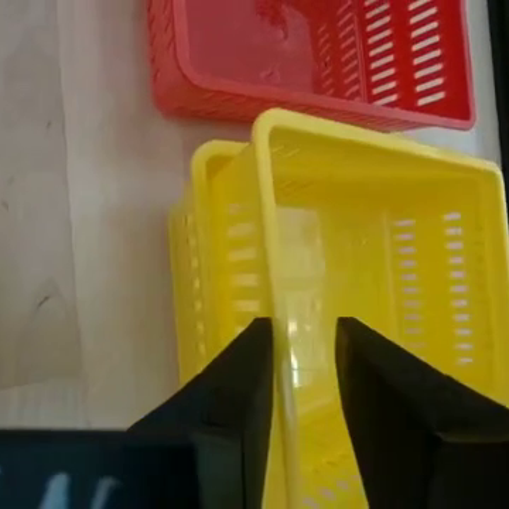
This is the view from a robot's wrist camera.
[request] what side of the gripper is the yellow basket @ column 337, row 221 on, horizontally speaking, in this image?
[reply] right
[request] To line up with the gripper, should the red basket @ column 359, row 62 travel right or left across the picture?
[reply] left
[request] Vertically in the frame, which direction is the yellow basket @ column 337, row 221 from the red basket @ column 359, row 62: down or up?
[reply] down
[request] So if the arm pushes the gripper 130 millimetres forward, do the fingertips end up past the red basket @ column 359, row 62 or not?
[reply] no
